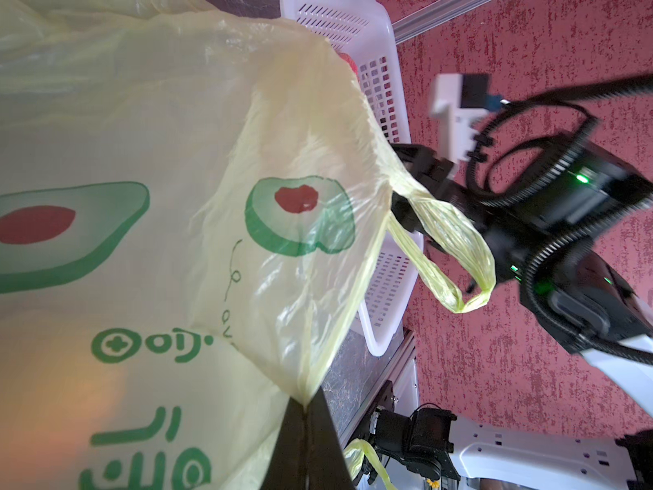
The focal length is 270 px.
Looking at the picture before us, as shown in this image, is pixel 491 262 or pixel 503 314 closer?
pixel 491 262

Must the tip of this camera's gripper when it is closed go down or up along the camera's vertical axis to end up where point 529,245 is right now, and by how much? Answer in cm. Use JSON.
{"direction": "up", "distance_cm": 5.0}

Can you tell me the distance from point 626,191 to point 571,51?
53.8cm

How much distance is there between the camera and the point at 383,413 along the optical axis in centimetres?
52.5

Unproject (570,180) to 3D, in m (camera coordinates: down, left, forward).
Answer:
(-0.044, -0.176, 0.212)

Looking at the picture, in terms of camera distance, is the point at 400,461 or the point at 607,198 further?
the point at 400,461

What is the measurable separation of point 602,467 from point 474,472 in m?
0.140

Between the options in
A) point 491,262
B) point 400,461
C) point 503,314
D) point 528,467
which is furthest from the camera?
point 503,314

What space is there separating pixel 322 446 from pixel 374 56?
44.4cm

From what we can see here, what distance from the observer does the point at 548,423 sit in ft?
2.219

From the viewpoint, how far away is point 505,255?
25.2 centimetres

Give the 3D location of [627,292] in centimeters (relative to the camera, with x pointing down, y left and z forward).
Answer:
(3.7, -24.7, 24.6)

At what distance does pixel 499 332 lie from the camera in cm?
69.6

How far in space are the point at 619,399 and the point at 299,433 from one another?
2.758ft

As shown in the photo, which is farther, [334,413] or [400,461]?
[400,461]

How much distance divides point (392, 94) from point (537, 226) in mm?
272

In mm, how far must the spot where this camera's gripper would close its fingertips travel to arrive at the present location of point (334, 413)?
385

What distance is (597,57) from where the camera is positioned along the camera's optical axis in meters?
0.544

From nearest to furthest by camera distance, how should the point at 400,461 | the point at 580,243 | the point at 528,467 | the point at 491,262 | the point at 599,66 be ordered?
the point at 491,262, the point at 580,243, the point at 528,467, the point at 400,461, the point at 599,66

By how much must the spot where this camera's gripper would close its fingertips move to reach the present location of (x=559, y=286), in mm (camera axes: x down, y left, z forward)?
(-19, -191, 138)

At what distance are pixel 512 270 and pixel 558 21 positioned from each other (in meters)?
0.595

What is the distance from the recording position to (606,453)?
1.161 ft

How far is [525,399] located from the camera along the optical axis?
2.267ft

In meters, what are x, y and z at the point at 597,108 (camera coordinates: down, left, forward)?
(-0.240, -0.507, 0.554)

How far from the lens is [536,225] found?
0.767ft

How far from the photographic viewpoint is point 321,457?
6.5cm
